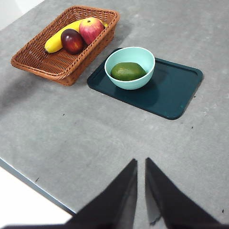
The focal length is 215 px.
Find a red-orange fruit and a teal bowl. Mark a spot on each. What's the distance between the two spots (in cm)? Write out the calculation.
Red-orange fruit: pixel (91, 29), depth: about 59.0 cm
Teal bowl: pixel (134, 54), depth: about 53.7 cm
Difference in the image plane: about 14.4 cm
Depth difference = 59.0 - 53.7 = 5.3 cm
Distance = sqrt(difference in the image plane^2 + depth difference^2) = sqrt(14.4^2 + 5.3^2) = 15.3 cm
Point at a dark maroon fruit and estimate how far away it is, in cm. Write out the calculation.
Location: (71, 40)
Edge pixels: (65, 49), (79, 33)
Size in the image = sqrt((79 - 65)^2 + (49 - 33)^2) = 21 px
Physical size: about 5.9 cm
Depth = focal length * physical size / size in the image = 215 * 5.9 / 21 = 60.4 cm
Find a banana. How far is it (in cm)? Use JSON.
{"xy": [58, 39], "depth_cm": 60.9}
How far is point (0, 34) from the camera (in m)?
0.766
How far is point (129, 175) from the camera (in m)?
0.099
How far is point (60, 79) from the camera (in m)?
0.534
